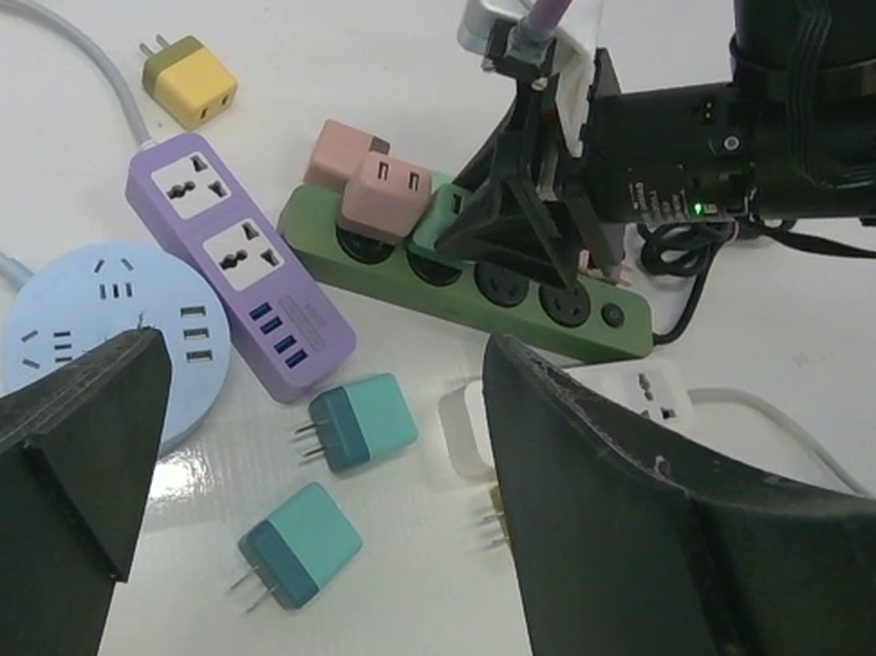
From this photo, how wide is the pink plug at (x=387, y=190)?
about 0.044 metres
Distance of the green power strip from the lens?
about 0.445 metres
